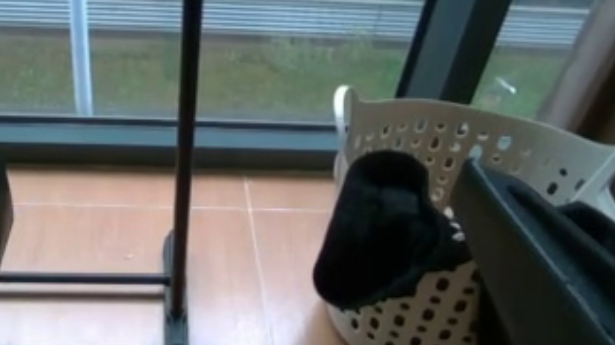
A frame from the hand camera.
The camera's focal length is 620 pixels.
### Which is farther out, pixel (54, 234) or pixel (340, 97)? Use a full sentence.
Measured from the camera, the farther of pixel (54, 234) and pixel (340, 97) is pixel (54, 234).

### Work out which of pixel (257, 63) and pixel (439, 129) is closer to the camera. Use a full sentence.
Of pixel (439, 129) and pixel (257, 63), the one nearer the lens is pixel (439, 129).

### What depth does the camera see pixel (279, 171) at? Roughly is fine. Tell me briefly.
Pixel (279, 171) is at a depth of 1398 mm.

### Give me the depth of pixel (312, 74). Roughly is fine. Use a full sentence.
As far as I can tell, pixel (312, 74) is 1391 mm from the camera.

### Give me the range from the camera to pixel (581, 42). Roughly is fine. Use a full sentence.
From the viewpoint of this photo, pixel (581, 42) is 1167 mm away.

